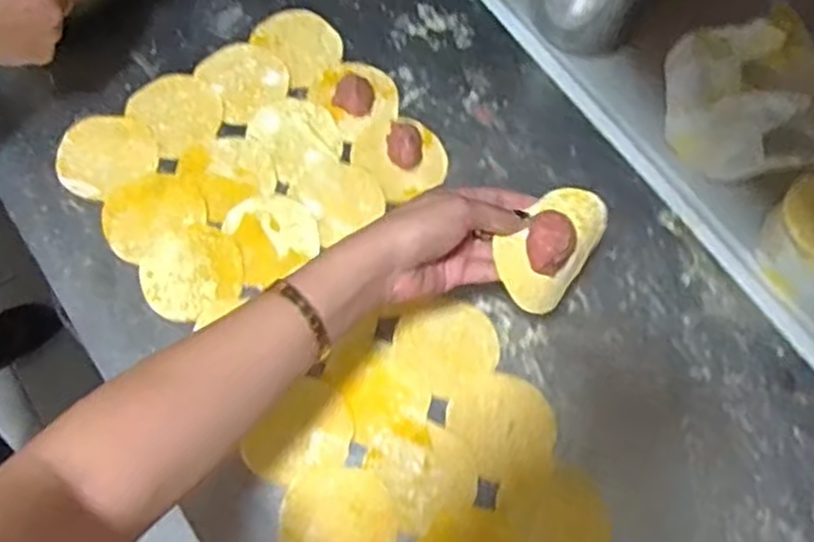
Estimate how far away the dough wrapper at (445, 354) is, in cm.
59.6
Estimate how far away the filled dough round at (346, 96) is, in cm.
67.5
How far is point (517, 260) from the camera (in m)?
0.463
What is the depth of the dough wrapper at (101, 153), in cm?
64.7
